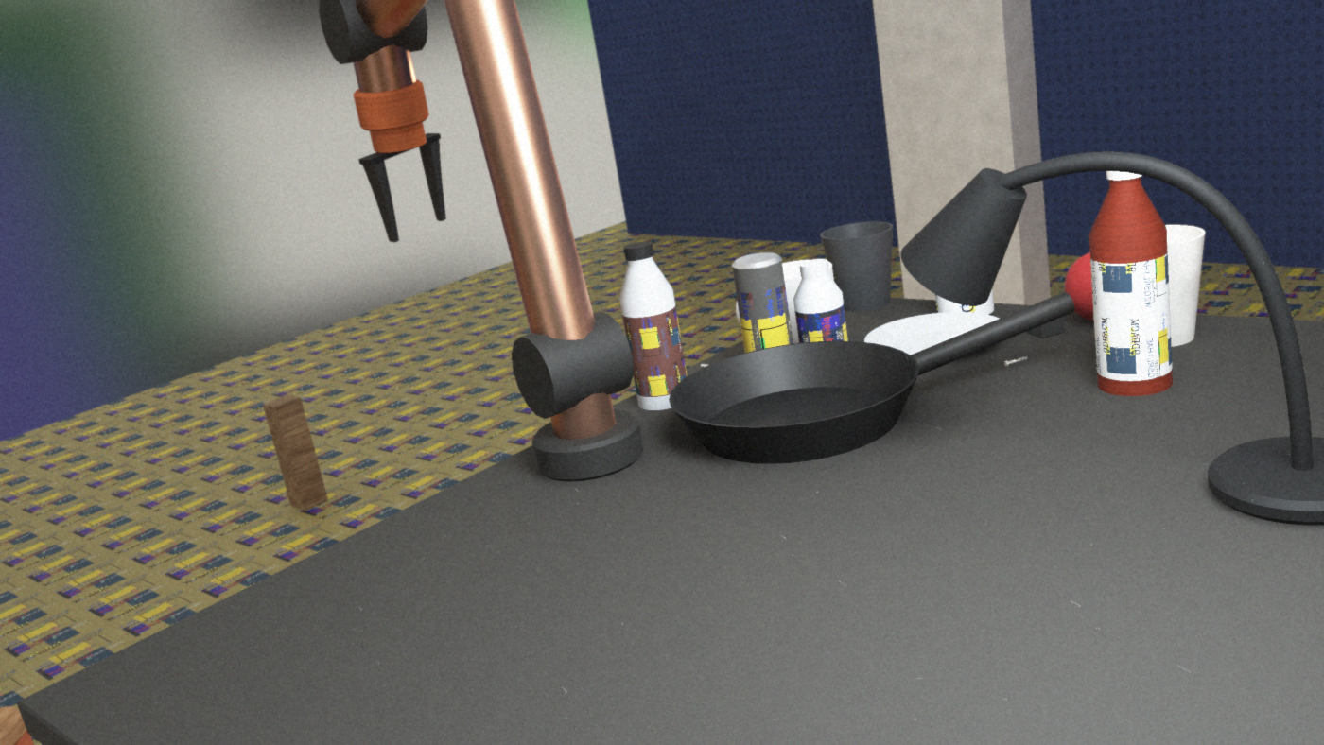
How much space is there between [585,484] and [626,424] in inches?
2.84

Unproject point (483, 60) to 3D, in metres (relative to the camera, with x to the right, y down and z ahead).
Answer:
(-0.156, -0.272, 1.051)

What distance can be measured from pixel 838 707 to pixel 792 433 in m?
0.367

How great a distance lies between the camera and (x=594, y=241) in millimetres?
6828

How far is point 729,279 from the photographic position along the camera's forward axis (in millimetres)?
5433

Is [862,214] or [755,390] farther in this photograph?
[862,214]

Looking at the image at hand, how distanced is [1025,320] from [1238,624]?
484 mm

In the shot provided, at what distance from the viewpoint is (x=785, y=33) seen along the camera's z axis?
5.574m

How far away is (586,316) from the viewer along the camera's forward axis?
3.643ft

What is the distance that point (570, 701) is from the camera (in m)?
0.767

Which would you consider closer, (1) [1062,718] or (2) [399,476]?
(1) [1062,718]

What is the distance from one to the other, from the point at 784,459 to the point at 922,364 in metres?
0.186

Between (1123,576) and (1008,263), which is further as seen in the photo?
(1008,263)

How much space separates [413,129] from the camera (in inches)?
50.90

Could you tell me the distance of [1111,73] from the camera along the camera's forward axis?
4493mm

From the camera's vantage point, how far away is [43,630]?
3.055m

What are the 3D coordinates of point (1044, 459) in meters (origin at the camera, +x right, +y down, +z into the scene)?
(0.317, 0.072, 0.997)
